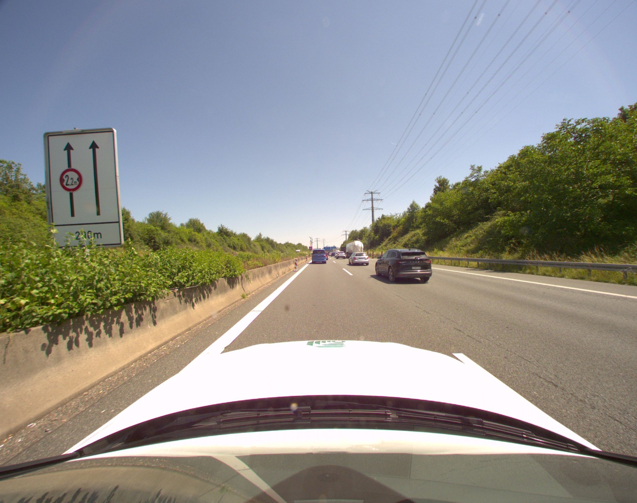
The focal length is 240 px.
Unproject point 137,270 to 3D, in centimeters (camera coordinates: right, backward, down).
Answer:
(-311, -400, 34)

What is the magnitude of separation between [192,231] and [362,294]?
54.6m

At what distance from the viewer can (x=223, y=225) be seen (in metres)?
72.2

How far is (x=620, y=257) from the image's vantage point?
40.2 ft

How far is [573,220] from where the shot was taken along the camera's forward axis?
624 inches

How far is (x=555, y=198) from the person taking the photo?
15.8m

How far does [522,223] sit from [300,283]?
17.5 meters

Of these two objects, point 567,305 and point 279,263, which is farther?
point 279,263

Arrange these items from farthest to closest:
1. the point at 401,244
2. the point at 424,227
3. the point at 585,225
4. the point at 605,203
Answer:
the point at 401,244 → the point at 424,227 → the point at 605,203 → the point at 585,225

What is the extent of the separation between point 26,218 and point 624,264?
135 feet

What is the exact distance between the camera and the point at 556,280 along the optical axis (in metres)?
10.8

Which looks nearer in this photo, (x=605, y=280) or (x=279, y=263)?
(x=605, y=280)

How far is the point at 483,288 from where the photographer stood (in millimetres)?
9071

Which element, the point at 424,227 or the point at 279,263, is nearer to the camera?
the point at 279,263

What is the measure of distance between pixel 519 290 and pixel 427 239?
111 feet

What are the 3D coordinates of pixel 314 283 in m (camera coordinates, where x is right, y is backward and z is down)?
(-0.38, -11.43, 1.59)

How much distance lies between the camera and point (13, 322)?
2.35 m

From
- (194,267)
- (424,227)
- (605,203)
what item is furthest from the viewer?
(424,227)

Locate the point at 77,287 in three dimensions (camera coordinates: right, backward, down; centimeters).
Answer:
(-303, -294, 46)

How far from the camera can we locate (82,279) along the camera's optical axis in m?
2.69

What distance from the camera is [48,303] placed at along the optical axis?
2651 mm

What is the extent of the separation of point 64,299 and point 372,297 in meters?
6.86

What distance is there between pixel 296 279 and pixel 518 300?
9.57m
